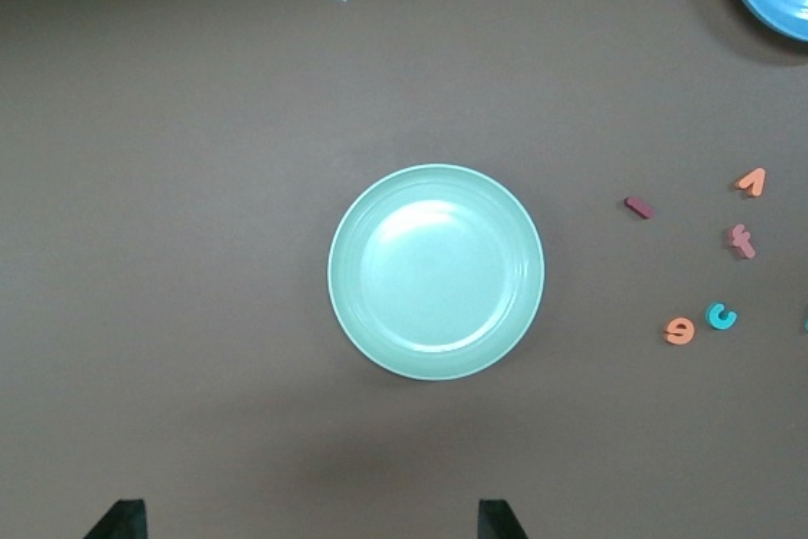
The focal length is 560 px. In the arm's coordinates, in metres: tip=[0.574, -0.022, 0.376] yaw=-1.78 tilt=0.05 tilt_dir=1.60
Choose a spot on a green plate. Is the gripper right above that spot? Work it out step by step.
Green plate: pixel (436, 257)
Spot straight below the gripper: (358, 326)
Error right in the picture ≈ 0.074 m
Error up in the picture ≈ 0.063 m
Picture right, in the arm's axes = (cos(yaw), sin(yaw)) = (cos(-1.78), sin(-1.78)) = (-0.208, -0.978)
Picture up, in the arm's axes = (-sin(yaw), cos(yaw)) = (0.978, -0.208)
Move = error right × picture right + error up × picture up = 0.074 × (-0.208, -0.978) + 0.063 × (0.978, -0.208) = (0.046, -0.085) m
Goal = tip + move = (0.574, -0.022) + (0.046, -0.085) = (0.620, -0.107) m
Length of the move = √(0.046² + (-0.085)²) = 0.097 m
Lined up (within 0.02 m)? 0.097 ≥ 0.02, so no
